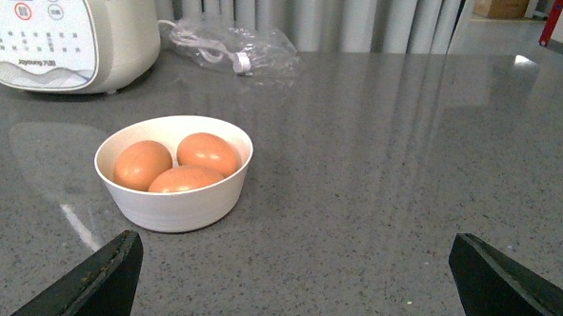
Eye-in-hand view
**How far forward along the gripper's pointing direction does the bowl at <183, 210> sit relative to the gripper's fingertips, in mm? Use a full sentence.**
The approach depth from the fingertips to the bowl at <183, 210> is about 129 millimetres.

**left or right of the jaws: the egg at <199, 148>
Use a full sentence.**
With respect to the fingers, the egg at <199, 148> is located on the left.

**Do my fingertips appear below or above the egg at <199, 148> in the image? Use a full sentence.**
In the image, the fingertips are below the egg at <199, 148>.

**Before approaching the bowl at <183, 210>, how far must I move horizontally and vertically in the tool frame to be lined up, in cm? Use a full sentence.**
To center the bowl at <183, 210> on the tool axis, the gripper moves 5.9 centimetres to the left and 9.0 centimetres down.

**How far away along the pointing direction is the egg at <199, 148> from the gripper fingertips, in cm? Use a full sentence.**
Depth-wise, along the approach, the egg at <199, 148> lies in front of the fingers by 19.4 centimetres.

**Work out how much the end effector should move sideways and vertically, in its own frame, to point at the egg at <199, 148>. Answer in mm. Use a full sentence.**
In the gripper's own frame, pointing the fingers straight at the egg at <199, 148> calls for a shift of 56 millimetres to the left and 78 millimetres down.

